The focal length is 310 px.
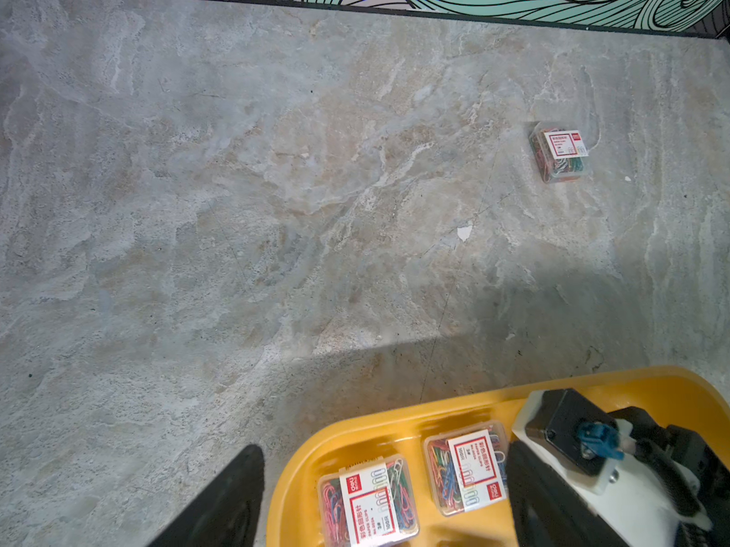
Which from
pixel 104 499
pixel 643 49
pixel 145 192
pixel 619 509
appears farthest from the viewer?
pixel 643 49

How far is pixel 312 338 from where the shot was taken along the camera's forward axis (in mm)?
279

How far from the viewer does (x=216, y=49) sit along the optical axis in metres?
0.369

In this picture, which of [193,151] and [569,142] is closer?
[193,151]

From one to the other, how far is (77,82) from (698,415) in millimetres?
644

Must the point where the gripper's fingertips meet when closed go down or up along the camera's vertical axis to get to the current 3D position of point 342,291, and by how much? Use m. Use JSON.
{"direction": "up", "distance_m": 0.036}

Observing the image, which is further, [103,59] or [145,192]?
[103,59]

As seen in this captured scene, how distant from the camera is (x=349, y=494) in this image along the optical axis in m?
0.218

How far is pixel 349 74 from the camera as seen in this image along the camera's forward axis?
0.379m

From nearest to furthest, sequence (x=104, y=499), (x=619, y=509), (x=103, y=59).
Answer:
(x=619, y=509)
(x=104, y=499)
(x=103, y=59)

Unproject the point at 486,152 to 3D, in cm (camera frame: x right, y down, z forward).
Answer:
(14.8, -13.7, 36.5)

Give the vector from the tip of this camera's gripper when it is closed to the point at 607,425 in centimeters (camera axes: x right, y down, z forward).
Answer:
(12.4, 2.5, 6.1)

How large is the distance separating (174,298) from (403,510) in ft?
0.808

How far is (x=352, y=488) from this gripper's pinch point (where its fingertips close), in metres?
0.157

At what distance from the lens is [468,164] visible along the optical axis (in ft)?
1.170

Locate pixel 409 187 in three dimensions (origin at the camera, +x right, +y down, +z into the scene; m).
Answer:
(0.050, -0.089, 0.339)

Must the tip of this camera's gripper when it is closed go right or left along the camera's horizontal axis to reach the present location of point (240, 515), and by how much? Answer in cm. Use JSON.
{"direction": "left", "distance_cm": 3.8}

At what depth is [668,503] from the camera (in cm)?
14.8

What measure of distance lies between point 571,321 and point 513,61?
34.4 centimetres

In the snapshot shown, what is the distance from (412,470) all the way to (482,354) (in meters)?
0.115

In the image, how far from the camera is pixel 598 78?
1.414 feet

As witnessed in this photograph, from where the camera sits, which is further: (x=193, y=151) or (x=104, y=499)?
(x=193, y=151)

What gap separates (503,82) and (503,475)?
435 millimetres

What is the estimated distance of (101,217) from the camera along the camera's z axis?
0.294 m

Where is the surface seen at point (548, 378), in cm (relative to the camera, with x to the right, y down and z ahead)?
(18.0, 9.7, 28.7)

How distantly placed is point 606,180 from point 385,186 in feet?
0.949

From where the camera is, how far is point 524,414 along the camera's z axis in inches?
6.95
